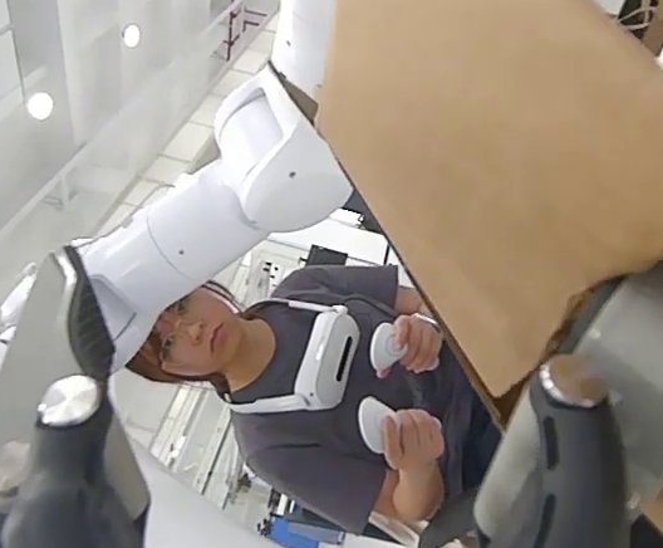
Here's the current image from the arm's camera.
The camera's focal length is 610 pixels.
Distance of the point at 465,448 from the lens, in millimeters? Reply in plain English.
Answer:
The point at 465,448 appears at a camera distance of 898 millimeters.
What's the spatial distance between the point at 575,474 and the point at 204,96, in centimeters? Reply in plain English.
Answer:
From the point at 575,474 to the point at 204,96 it is 728.1 centimeters.
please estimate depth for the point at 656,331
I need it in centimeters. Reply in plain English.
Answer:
Seen from the camera, the point at 656,331 lies at a depth of 8.5 centimeters.
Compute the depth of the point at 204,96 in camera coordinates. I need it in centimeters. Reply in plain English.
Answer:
The camera sees the point at 204,96 at a depth of 685.0 centimeters.
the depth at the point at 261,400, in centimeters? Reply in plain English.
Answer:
In camera coordinates, the point at 261,400 has a depth of 95.6 centimeters.
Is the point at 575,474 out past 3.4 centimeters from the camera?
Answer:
Yes.
